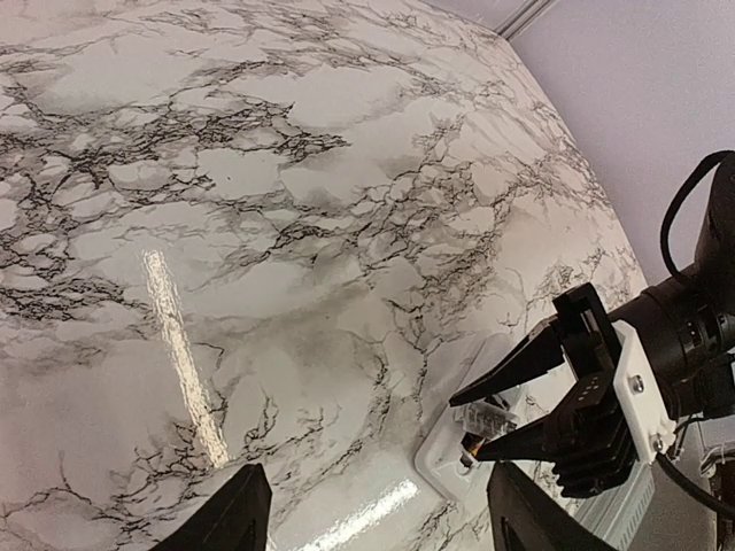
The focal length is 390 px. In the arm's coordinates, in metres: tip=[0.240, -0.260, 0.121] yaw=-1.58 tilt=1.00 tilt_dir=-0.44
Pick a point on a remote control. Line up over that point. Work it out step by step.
Remote control: at (442, 465)
Where the gripper would land: (261, 468)
Gap right in the image: about 0.105 m
Gap up in the image: about 0.001 m
Image right, in the arm's axes = (cos(yaw), sin(yaw)) = (cos(-1.58), sin(-1.58)) = (-0.009, -1.000)
Image up, in the arm's axes = (-sin(yaw), cos(yaw)) = (1.000, -0.009)
Move = gap right * image right + gap up * image up = 0.105 * (-0.009, -1.000) + 0.001 * (1.000, -0.009) = (0.000, -0.105) m
New position = tip + move = (0.240, -0.260) + (0.000, -0.105) = (0.240, -0.365) m
Distance to move = sqrt(0.000^2 + (-0.105)^2) = 0.105 m
Already lined up (within 0.02 m)? 0.105 >= 0.02, so no
